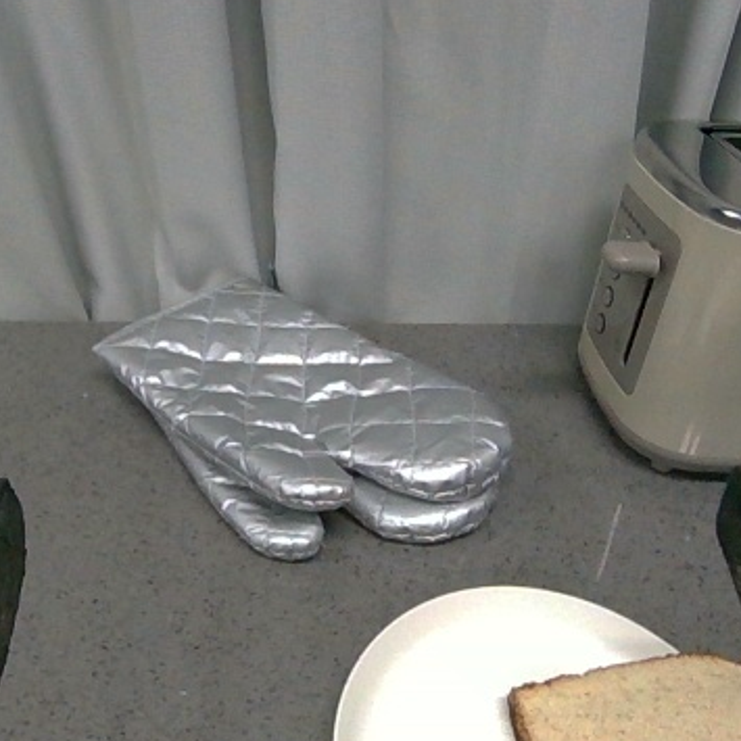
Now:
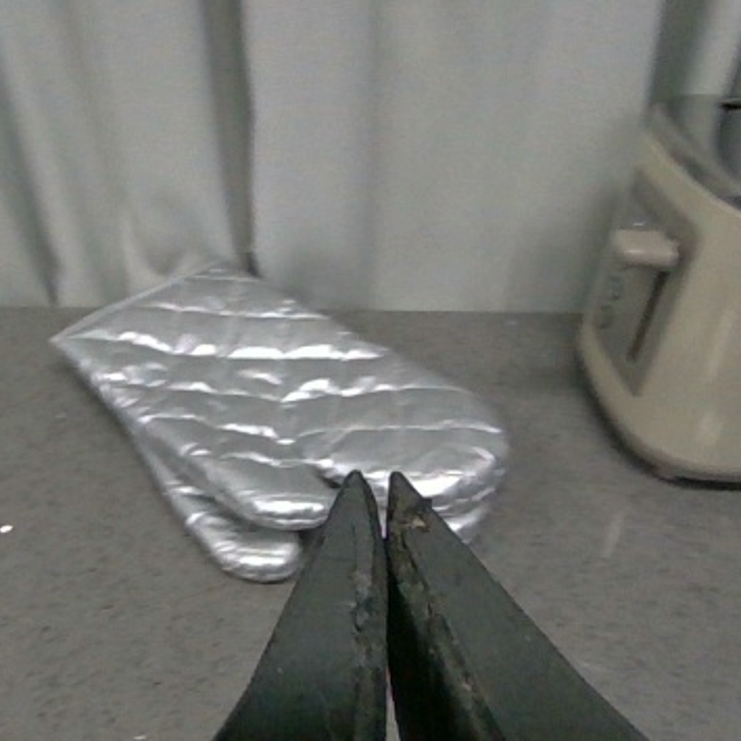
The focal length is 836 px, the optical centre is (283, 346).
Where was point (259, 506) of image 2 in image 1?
[288, 489]
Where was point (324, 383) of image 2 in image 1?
[343, 384]
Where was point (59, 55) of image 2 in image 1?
[100, 90]
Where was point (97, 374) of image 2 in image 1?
[135, 378]
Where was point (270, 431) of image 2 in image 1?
[294, 427]
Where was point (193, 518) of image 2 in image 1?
[226, 504]
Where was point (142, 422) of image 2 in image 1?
[179, 420]
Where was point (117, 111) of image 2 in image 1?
[153, 140]
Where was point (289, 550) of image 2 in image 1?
[313, 530]
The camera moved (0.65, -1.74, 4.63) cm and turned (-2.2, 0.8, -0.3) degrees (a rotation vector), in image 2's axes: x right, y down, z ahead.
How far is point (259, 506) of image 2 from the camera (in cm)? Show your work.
In image 1: (288, 489)
Lens distortion: small
Without the rotation = (288, 489) rotated by (2.2, -0.8, 0.3) degrees = (276, 456)
Disparity in y = 456 − 506 = -50 px
Pixels from centre = 456 − 346 = 110 px
Depth = (focal length × move down − pixels from centre × move ahead) / disparity = (836 × (-1.74) − 110 × 4.63) / (-50) = (-1454.64 − 509.3) / (-50) = -1963.94 / (-50) = 39.3 cm
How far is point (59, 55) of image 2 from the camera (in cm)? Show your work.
In image 1: (100, 90)
Lens distortion: small
Without the rotation = (100, 90) rotated by (2.2, -0.8, 0.3) degrees = (87, 53)
Disparity in x = 87 − 59 = 28 px
Pixels from centre = 87 − 283 = -196 px
Depth = (focal length × move right − pixels from centre × move ahead) / disparity = (836 × 0.65 − (-196) × 4.63) / 28 = (543.4 − (-907.48)) / 28 = 1450.88 / 28 = 51.8 cm
